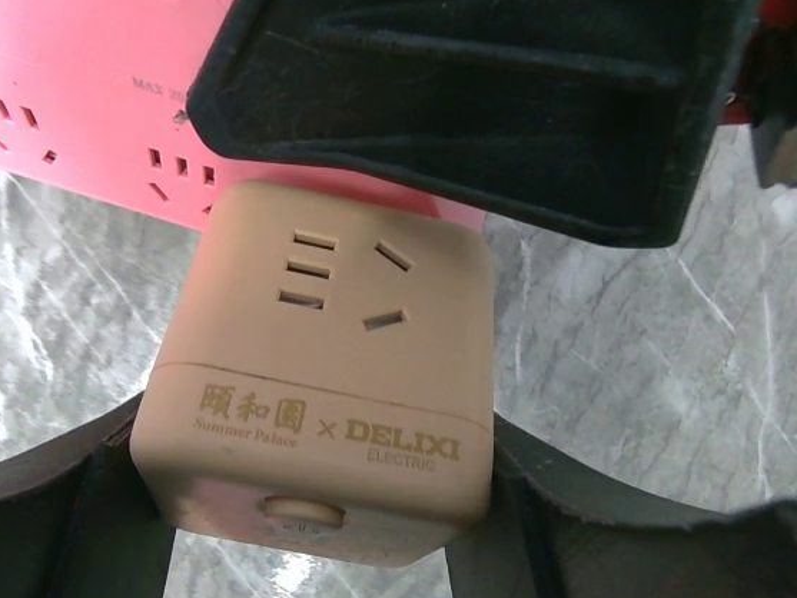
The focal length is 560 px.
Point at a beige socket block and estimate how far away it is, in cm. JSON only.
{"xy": [315, 418], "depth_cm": 9.1}
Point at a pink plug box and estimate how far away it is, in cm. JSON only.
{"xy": [50, 77], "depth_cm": 10.8}
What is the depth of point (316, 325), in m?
0.10
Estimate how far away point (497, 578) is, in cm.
8.8
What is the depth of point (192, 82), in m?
0.09
